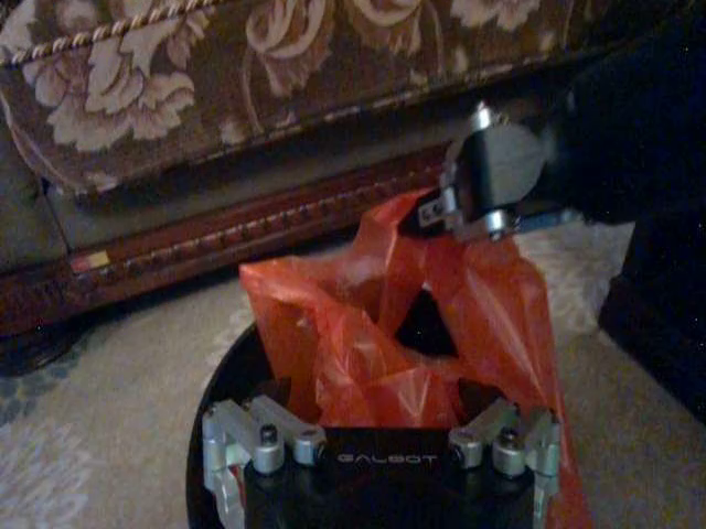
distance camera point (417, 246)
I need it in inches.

10.0

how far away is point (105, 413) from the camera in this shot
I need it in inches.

23.4

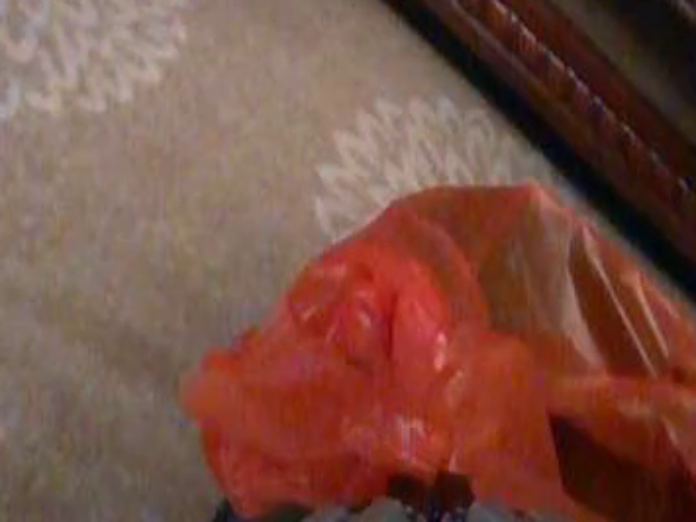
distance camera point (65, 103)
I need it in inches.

22.9

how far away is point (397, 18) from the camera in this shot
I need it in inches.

34.0

